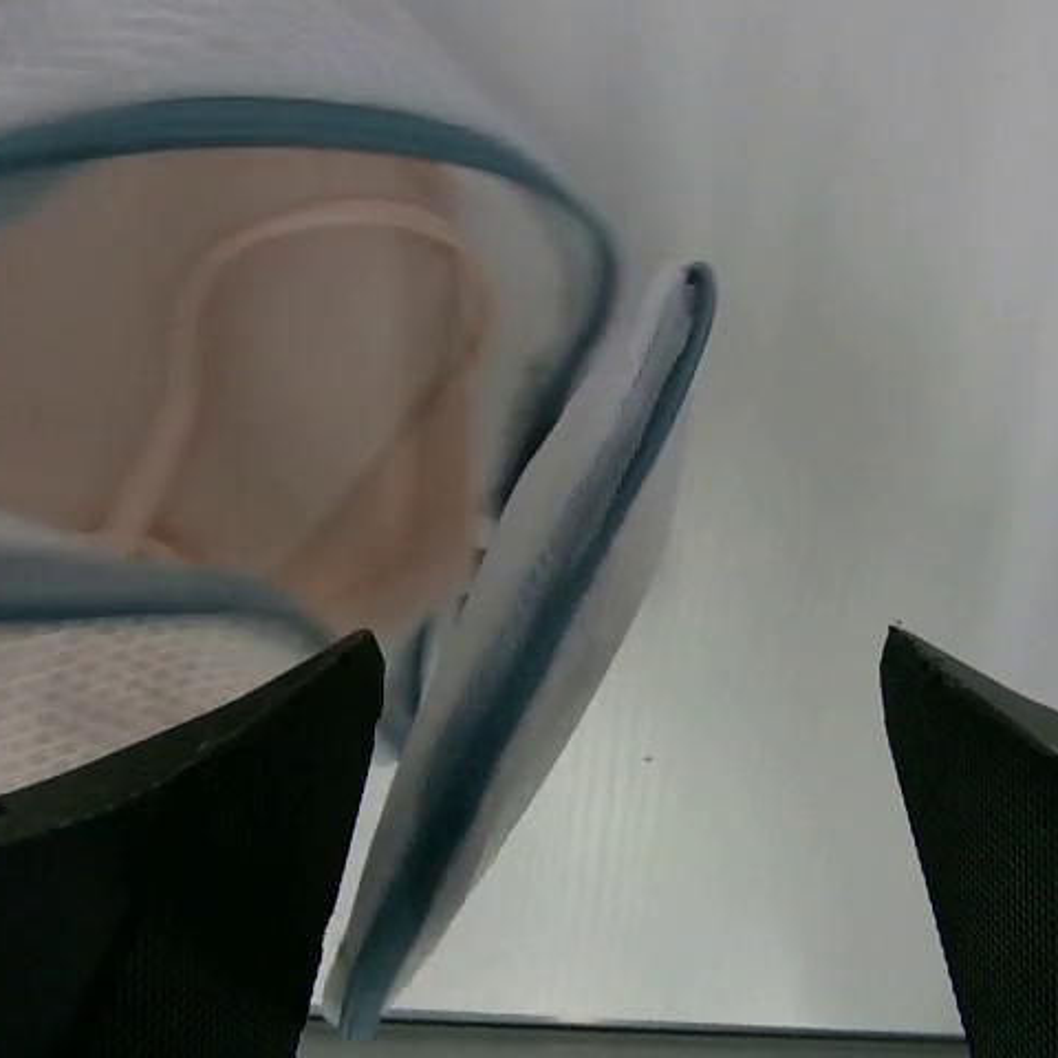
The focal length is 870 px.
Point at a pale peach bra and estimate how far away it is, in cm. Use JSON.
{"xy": [208, 362], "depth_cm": 22.6}
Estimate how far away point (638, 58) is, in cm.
23.9
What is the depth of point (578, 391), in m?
0.248
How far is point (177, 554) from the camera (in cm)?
23.1
